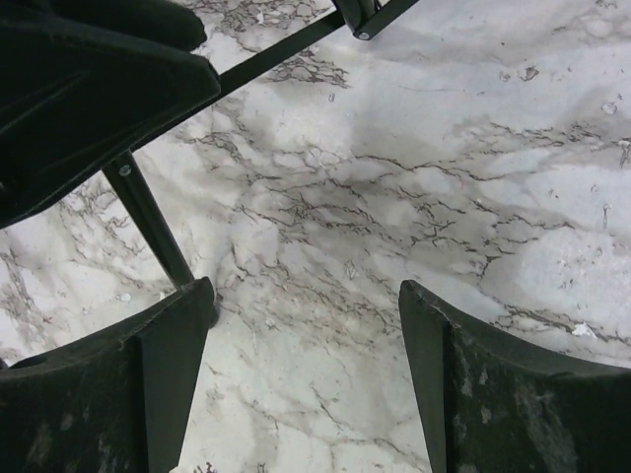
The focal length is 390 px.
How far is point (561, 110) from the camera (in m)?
0.195
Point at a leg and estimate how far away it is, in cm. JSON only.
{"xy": [123, 174], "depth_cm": 15.3}
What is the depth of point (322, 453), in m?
0.242
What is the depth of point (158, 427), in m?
0.100
